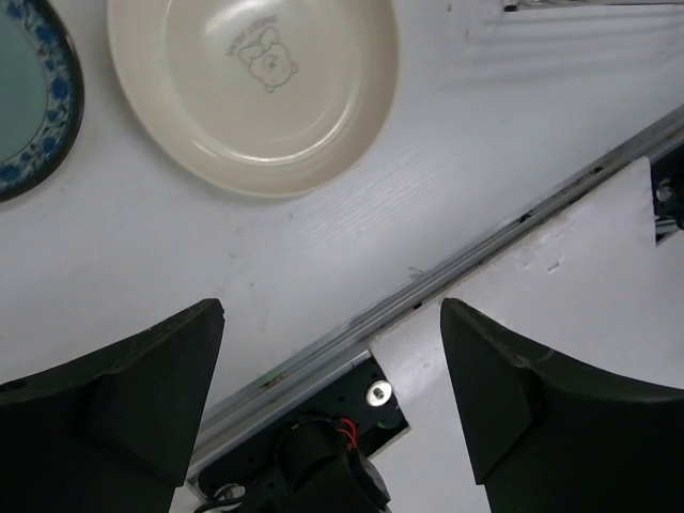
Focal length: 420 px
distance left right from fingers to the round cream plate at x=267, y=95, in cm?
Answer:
left 5.0 cm
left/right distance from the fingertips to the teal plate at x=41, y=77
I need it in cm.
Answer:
left 17.5 cm
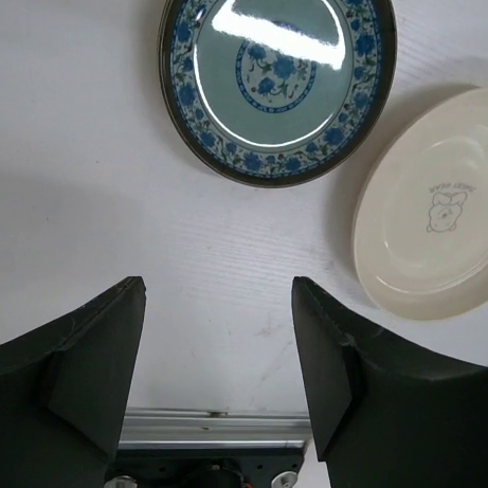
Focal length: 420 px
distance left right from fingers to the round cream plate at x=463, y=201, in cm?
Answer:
right 19.9 cm
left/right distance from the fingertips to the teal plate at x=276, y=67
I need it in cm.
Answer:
right 3.5 cm
